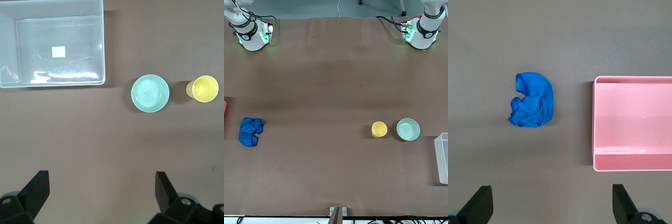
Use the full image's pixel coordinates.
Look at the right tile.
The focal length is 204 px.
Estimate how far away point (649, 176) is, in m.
0.631
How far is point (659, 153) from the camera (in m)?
0.621
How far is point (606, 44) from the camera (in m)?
0.572
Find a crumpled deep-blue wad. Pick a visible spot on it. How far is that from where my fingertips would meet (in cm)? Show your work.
Where the fingertips would meet: pixel (552, 188), depth: about 16.4 cm
Crumpled deep-blue wad: pixel (532, 107), depth: about 56.4 cm
Ahead = object depth - fingertip depth = 56.4 - 16.4 = 40.0 cm
Right of the fingertips: about -8.2 cm
Down from the fingertips: about -7.9 cm
Total distance = sqrt(ahead^2 + right^2 + down^2) = sqrt(40.0^2 + (-8.2)^2 + (-7.9)^2) = 41.6 cm
